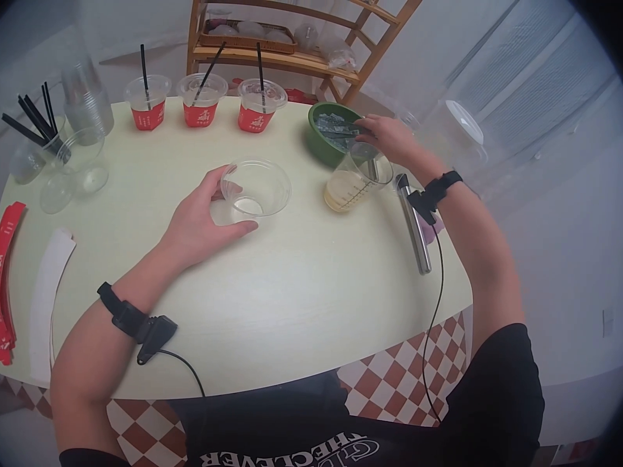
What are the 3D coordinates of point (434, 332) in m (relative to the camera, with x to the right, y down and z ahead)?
(0.797, 0.615, 1.280)

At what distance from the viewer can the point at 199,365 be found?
10.49 inches

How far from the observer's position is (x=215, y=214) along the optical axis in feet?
1.182

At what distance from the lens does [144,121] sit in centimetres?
33.7

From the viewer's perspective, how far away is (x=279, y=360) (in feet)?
1.034

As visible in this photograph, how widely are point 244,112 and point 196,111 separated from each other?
3.71 inches

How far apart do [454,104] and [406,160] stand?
0.768ft

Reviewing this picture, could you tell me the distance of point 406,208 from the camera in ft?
1.743

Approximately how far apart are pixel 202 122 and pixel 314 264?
349 mm

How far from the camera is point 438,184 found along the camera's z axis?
1.177 ft

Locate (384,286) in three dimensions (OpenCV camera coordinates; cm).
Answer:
(14.0, 10.0, 43.7)

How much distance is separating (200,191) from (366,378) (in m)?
1.184

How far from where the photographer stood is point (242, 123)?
0.433 metres

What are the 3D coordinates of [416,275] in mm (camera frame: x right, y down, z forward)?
(227, 89, 477)

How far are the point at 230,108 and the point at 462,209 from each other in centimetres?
48.5

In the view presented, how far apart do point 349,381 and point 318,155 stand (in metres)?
1.051

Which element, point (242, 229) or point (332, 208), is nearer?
point (242, 229)

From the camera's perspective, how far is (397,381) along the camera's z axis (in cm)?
108.5

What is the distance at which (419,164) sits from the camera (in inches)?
15.12
